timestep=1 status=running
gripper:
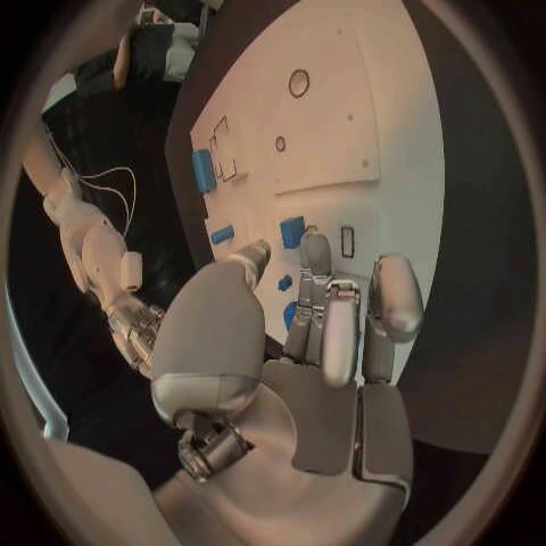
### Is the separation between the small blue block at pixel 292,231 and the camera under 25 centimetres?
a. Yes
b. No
a.

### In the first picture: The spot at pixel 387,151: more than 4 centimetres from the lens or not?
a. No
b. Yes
b.

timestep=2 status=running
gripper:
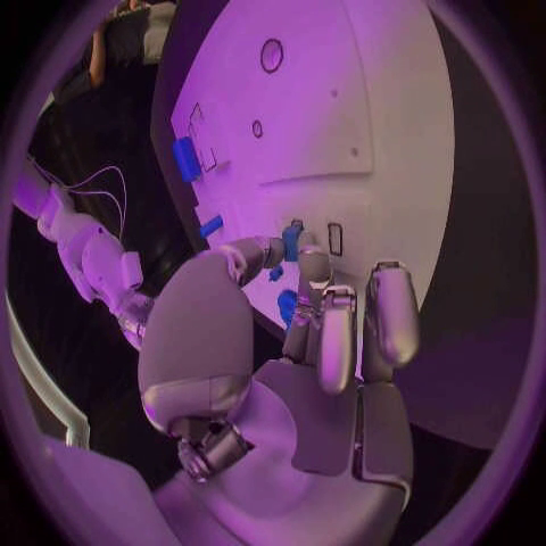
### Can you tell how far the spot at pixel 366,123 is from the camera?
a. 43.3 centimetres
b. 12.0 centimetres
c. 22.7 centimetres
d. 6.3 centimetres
d.

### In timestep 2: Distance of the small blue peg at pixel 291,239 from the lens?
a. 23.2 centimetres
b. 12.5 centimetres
b.

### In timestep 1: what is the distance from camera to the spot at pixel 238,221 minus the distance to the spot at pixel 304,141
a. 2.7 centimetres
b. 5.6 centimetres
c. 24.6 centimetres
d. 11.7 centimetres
d.

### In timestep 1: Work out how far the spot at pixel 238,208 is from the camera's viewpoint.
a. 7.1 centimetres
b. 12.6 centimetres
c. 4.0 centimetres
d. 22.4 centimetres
d.

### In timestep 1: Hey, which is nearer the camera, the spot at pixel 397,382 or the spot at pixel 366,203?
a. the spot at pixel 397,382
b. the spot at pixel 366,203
b.

